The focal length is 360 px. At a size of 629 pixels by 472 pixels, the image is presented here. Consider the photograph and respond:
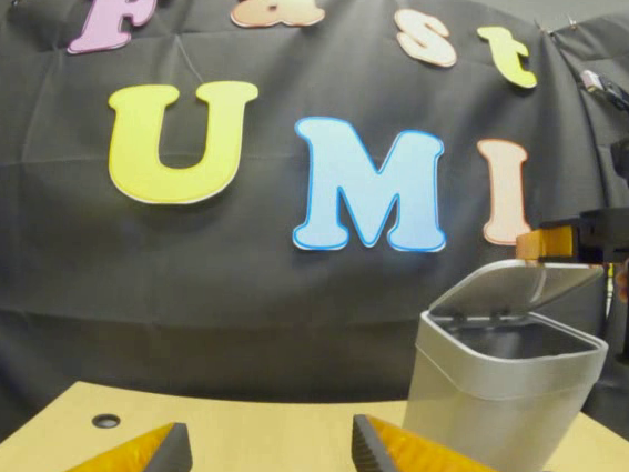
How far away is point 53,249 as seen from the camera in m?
0.694

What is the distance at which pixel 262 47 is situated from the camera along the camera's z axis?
0.809 metres

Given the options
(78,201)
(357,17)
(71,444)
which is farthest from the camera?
(357,17)

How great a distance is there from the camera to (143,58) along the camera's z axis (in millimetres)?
758

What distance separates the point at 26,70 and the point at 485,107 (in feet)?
4.471

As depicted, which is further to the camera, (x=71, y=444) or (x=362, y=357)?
(x=362, y=357)

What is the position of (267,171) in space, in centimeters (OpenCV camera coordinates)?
(-10.1, -16.6, 78.3)

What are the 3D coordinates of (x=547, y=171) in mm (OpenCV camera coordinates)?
(728, -243, 913)

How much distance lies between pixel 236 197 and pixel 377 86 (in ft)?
1.619

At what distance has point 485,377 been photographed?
0.997 ft

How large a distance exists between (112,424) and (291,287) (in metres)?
0.514

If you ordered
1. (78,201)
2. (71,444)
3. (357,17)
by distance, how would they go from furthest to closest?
1. (357,17)
2. (78,201)
3. (71,444)

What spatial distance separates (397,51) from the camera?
86.4 cm

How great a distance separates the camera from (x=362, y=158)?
2.682 ft

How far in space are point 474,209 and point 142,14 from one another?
3.642ft

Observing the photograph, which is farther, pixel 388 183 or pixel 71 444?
pixel 388 183

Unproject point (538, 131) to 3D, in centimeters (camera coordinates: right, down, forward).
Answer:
(72.3, -39.0, 92.2)

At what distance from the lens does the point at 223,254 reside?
0.756m

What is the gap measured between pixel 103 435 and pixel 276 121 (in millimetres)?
854

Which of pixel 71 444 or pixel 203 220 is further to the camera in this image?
pixel 203 220

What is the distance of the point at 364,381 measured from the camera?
790 millimetres

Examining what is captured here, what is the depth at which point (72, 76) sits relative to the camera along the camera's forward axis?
0.722 m

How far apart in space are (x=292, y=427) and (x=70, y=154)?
88.9cm
